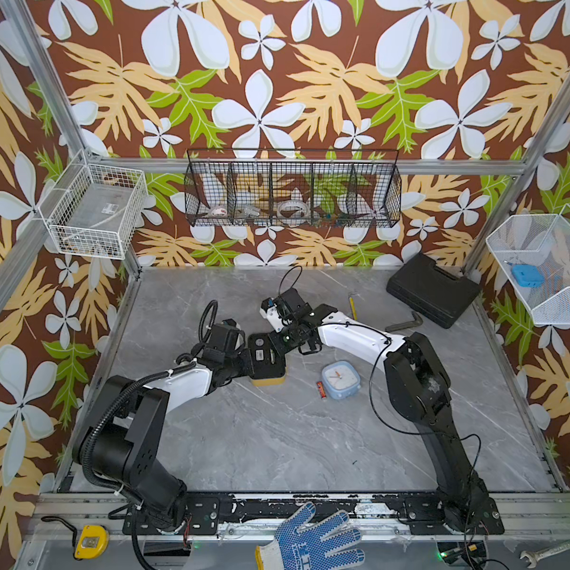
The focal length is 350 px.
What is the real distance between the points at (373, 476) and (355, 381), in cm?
22.9
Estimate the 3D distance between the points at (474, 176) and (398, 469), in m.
0.820
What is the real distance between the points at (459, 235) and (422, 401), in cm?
79.4
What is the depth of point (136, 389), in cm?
51.0
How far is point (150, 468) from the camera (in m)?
0.497
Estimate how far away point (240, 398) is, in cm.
92.8
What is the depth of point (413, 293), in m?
1.086
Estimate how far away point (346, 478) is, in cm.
81.1
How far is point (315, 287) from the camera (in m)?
1.189
